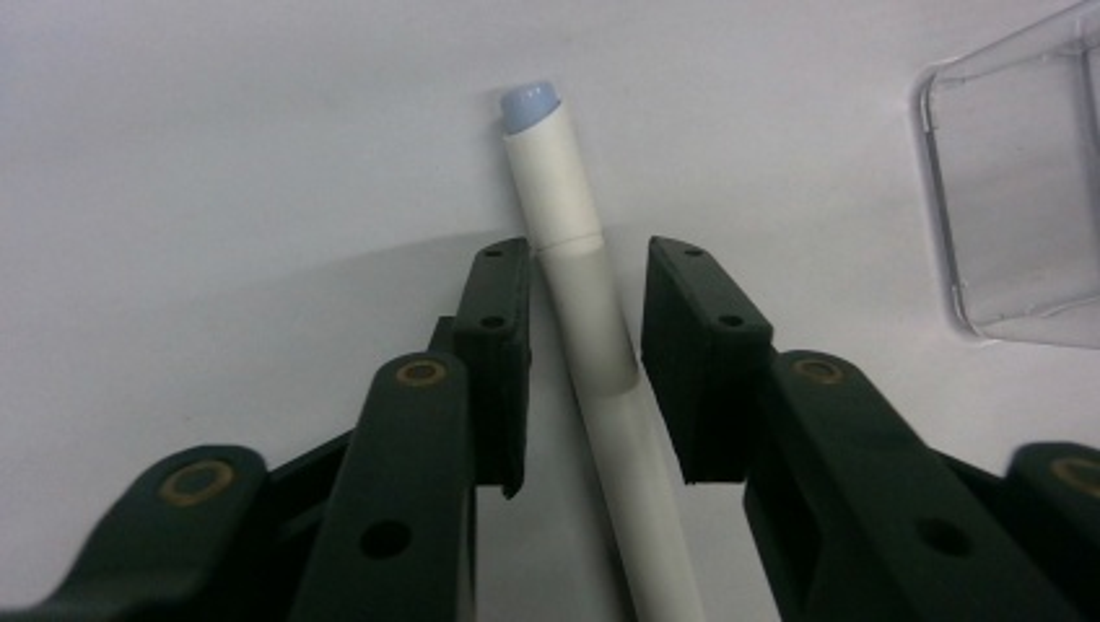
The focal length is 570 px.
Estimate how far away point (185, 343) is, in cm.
10.3
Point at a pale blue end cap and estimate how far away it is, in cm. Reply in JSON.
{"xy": [527, 102], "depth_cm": 9.3}
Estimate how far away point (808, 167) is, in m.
0.122
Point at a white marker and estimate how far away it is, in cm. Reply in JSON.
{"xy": [540, 141], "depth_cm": 9.4}
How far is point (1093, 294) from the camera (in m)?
0.135
